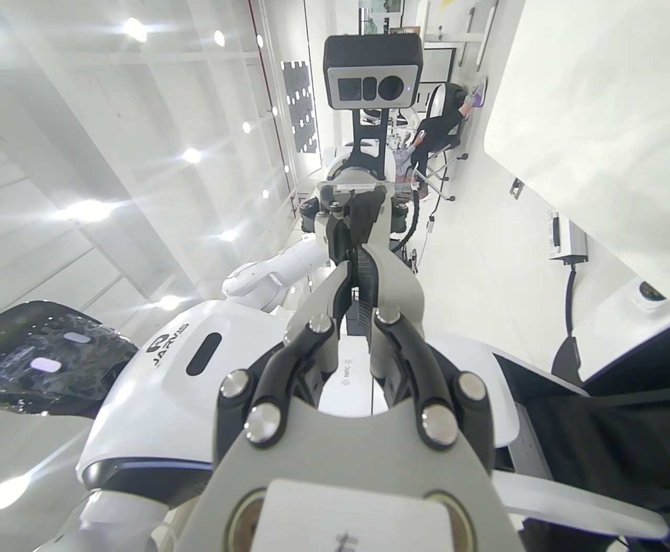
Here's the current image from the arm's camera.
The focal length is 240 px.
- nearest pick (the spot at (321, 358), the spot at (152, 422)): The spot at (321, 358)
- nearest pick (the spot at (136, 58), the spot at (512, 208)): The spot at (512, 208)
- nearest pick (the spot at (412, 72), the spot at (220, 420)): The spot at (220, 420)
